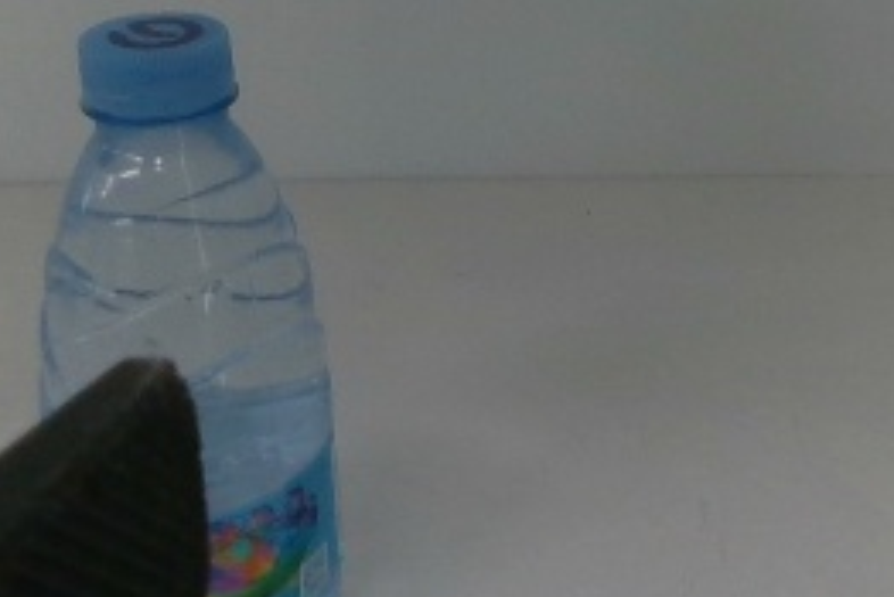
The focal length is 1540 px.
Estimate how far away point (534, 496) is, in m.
0.444
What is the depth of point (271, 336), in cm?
33.5
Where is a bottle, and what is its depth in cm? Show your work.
Location: (179, 274)
Opposite edges: (43, 356), (322, 340)
Size in the image = sqrt((322 - 43)**2 + (356 - 340)**2) = 279 px
Real size ~ 5.9 cm
Depth = focal length * real size / size in the image = 1540 * 5.9 / 279 = 32.6 cm
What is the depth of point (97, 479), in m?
0.098
